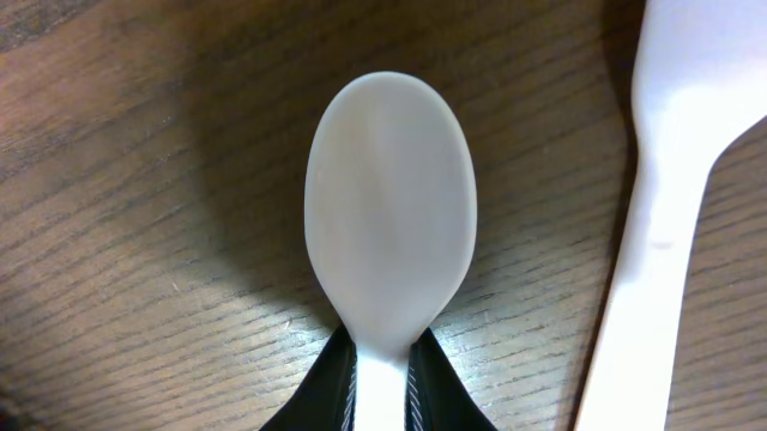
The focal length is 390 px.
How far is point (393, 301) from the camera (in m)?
0.09
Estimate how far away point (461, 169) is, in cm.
7.7
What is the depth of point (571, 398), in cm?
10.3
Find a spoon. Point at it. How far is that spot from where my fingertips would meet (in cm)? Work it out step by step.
Where the fingertips would meet: at (379, 356), depth ~ 9.5 cm
Spoon: at (390, 199), depth ~ 8.0 cm
Forward = object depth - fingertip depth = 8.0 - 9.5 = -1.5 cm
Right of the fingertips ~ 0.2 cm
Down from the fingertips ~ -3.8 cm
Straight-line distance = sqrt(forward**2 + right**2 + down**2) = sqrt((-1.5)**2 + 0.2**2 + (-3.8)**2) = 4.1 cm
